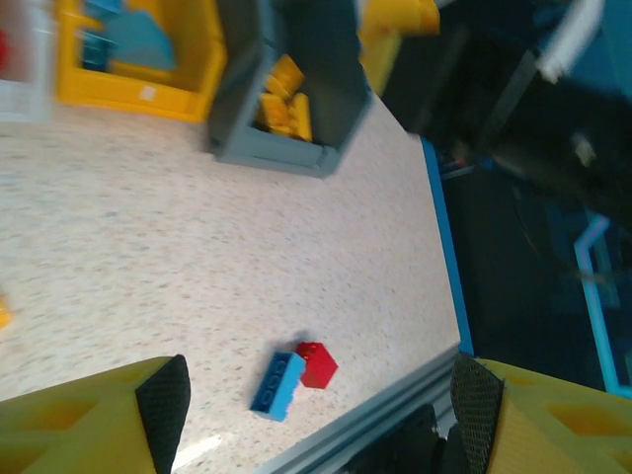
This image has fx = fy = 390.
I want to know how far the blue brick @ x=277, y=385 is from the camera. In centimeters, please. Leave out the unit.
37.4
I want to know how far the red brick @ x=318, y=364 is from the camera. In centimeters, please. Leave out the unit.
41.0
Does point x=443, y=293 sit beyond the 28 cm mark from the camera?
Yes
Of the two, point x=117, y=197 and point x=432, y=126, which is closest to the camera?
point x=432, y=126
